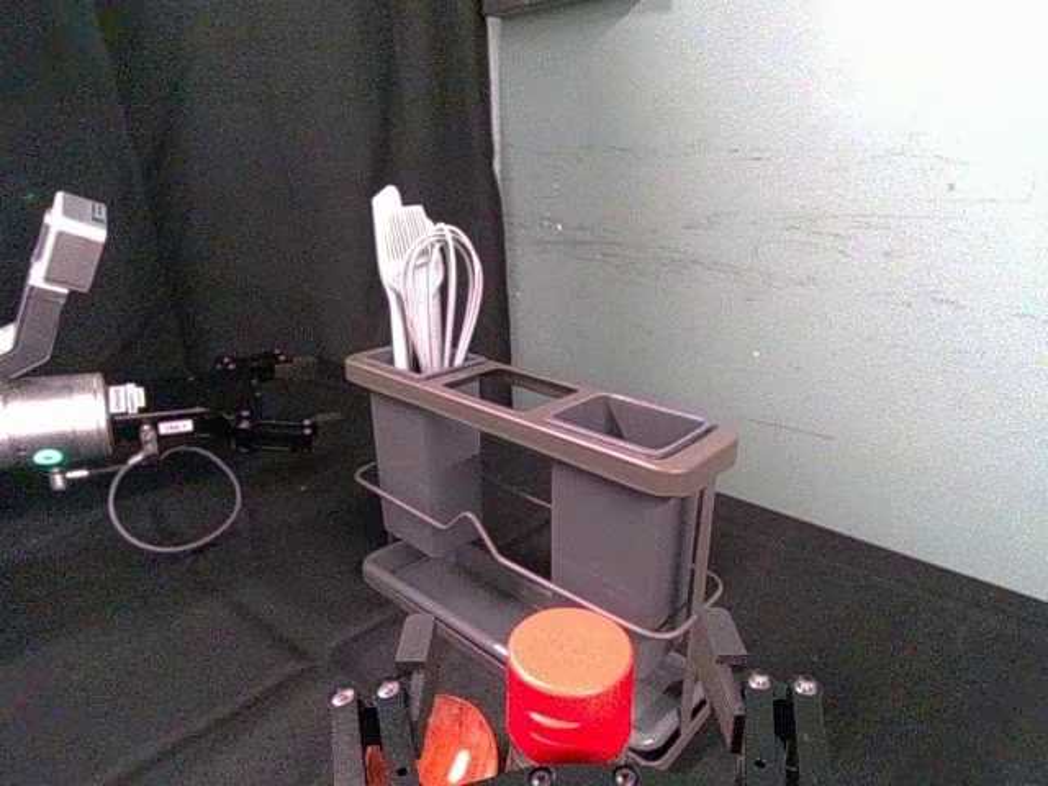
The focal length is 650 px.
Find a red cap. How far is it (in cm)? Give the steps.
Pixel: (569, 690)
Endpoints: (506, 686), (634, 686)
Apparent size = 634 − 506 = 128 px
Actual size ≈ 2.8 cm
Distance = focal length × actual size ÷ apparent size = 650 × 2.8 ÷ 128 = 14.2 cm
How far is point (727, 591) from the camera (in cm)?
44.0
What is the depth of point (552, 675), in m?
0.14
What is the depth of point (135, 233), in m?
0.78
